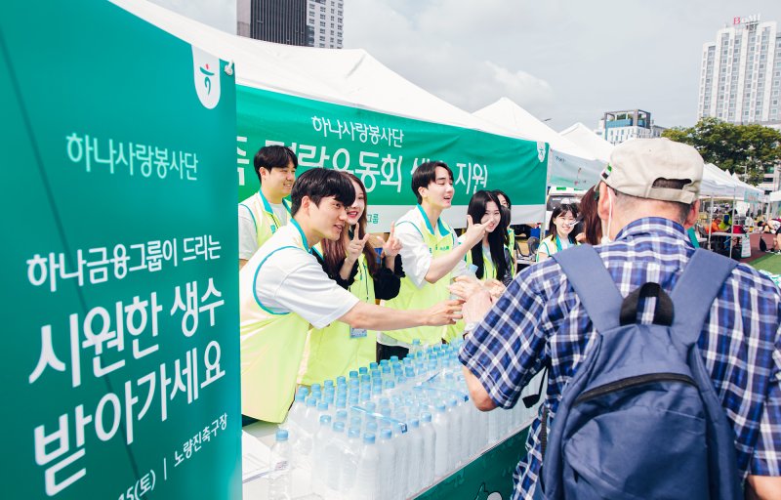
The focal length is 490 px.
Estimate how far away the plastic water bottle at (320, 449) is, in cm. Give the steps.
Opposite edges: (325, 413), (315, 493)
Physical size ≈ 24.9 cm
Apparent size = √((325 - 315)² + (493 - 413)²) = 81 px
Depth = focal length × physical size / apparent size = 490 × 24.9 / 81 = 150.6 cm
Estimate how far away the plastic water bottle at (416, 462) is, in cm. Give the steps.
Opposite edges: (415, 418), (415, 495)
Physical size ≈ 24.6 cm
Apparent size = 495 - 418 = 77 px
Depth = focal length × physical size / apparent size = 490 × 24.6 / 77 = 156.5 cm
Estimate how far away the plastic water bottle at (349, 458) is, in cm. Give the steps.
Opposite edges: (354, 427), (343, 499)
Physical size ≈ 21.9 cm
Apparent size = √((354 - 343)² + (499 - 427)²) = 73 px
Depth = focal length × physical size / apparent size = 490 × 21.9 / 73 = 147.0 cm
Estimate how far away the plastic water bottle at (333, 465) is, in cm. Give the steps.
Opposite edges: (338, 421), (330, 499)
Physical size ≈ 24.0 cm
Apparent size = √((338 - 330)² + (499 - 421)²) = 78 px
Depth = focal length × physical size / apparent size = 490 × 24.0 / 78 = 150.8 cm
